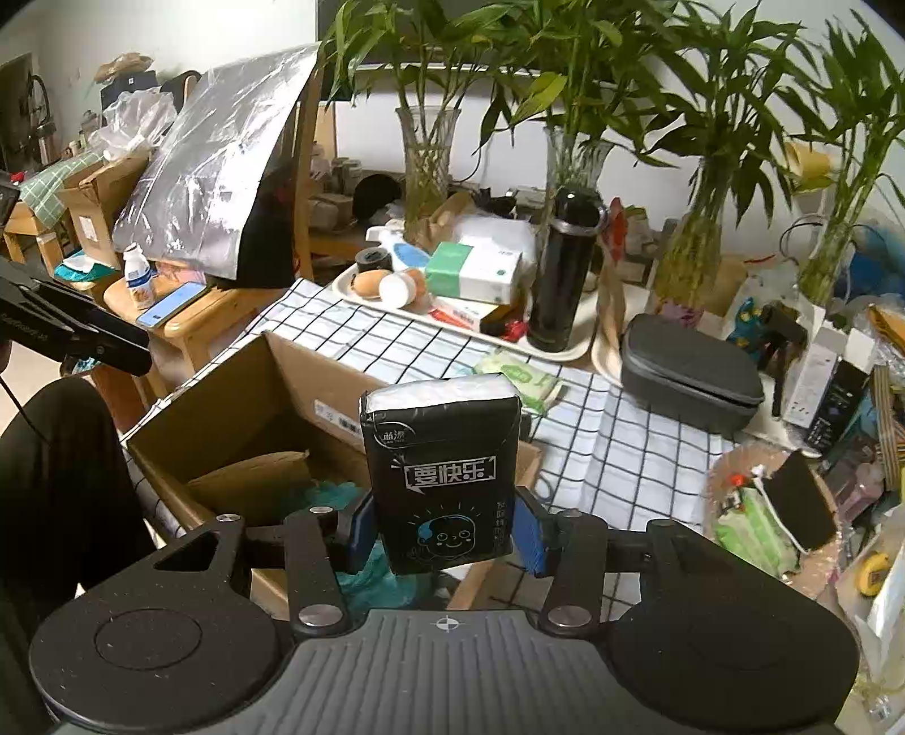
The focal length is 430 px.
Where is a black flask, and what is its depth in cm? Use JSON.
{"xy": [580, 215], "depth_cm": 46.9}
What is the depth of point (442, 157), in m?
0.672
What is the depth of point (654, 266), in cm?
84.2
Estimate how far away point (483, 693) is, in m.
0.042
